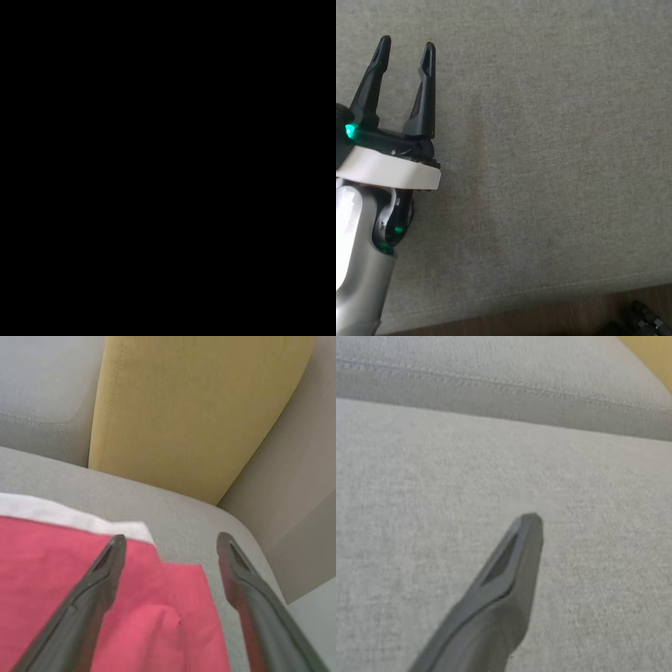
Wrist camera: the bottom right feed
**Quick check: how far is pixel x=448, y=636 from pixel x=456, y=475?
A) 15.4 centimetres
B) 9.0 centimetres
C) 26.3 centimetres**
A)

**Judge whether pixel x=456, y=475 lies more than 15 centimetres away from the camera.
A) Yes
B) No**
A)

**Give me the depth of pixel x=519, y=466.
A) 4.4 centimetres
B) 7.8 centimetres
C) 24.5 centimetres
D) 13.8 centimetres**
C)

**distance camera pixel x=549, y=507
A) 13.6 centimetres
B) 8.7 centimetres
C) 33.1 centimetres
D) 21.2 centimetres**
D)

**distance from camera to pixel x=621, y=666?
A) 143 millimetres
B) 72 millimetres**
A)

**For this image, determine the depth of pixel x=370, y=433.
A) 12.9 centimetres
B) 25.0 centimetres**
B)

